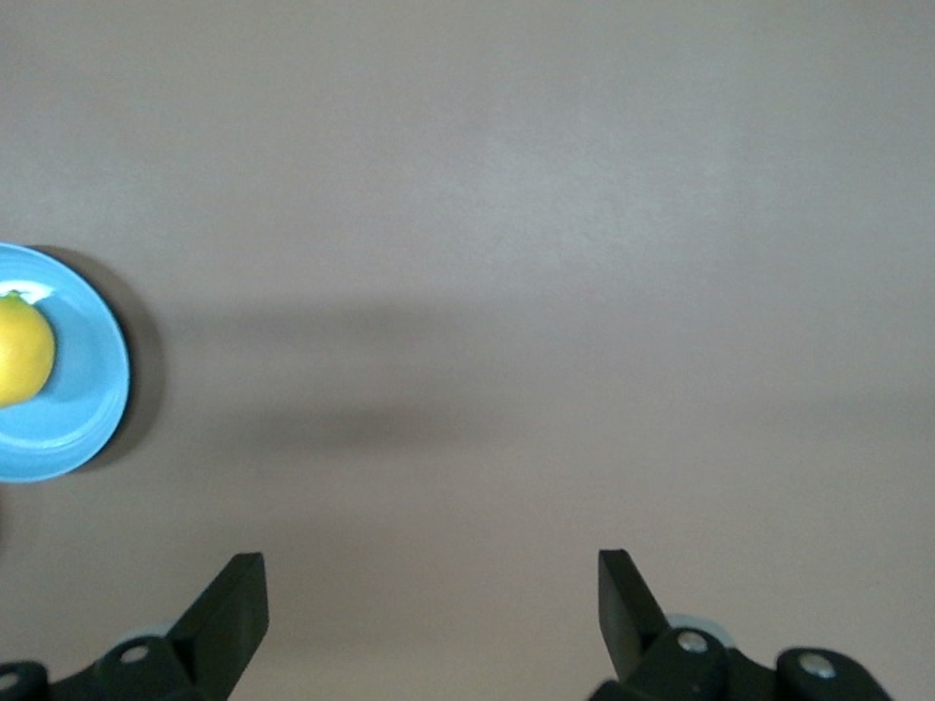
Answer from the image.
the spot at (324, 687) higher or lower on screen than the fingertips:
lower
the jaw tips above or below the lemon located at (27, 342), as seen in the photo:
below
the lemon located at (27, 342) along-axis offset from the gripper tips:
0.277 m
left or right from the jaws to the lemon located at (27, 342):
left
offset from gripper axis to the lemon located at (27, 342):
left by 0.329 m, then up by 0.036 m
